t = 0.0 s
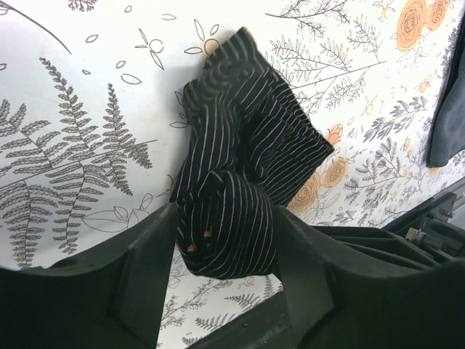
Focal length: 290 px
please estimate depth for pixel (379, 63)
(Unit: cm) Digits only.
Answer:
23.9
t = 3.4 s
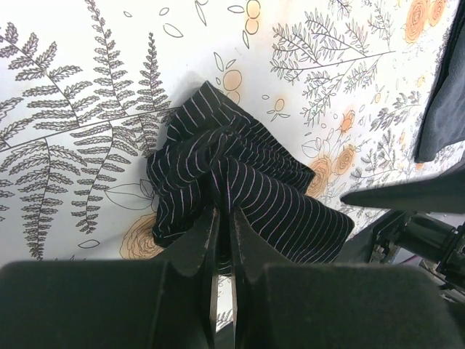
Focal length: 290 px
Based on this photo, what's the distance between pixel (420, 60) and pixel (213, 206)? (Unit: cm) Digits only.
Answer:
28.3
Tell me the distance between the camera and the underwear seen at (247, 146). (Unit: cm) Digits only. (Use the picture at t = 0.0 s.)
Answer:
17.8
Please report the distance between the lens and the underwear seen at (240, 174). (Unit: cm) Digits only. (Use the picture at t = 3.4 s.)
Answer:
13.9
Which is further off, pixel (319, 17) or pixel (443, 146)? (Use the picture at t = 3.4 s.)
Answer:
pixel (443, 146)
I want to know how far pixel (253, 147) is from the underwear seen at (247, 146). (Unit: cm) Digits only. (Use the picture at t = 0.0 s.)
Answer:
0.4
